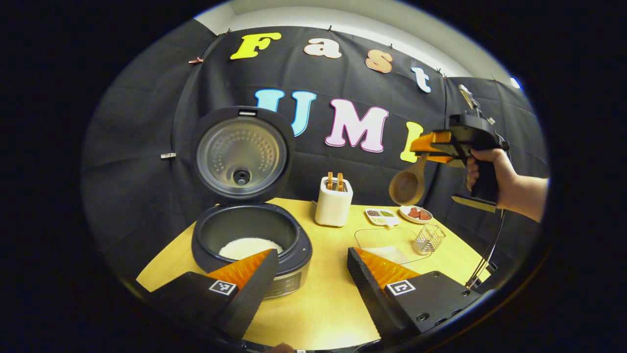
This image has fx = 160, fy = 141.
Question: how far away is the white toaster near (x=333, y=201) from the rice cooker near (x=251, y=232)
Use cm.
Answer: 30.5cm

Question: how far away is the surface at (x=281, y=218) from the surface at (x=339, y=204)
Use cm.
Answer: 25.9cm

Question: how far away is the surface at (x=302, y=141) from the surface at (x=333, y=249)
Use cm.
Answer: 57.8cm

